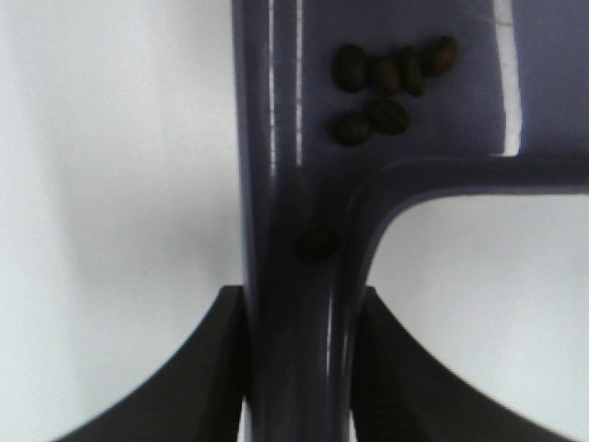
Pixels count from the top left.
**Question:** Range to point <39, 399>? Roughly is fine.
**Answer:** 17 cm

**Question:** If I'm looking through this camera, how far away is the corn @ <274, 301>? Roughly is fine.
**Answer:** Not in this picture

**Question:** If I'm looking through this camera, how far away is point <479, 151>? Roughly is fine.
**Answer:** 13 cm

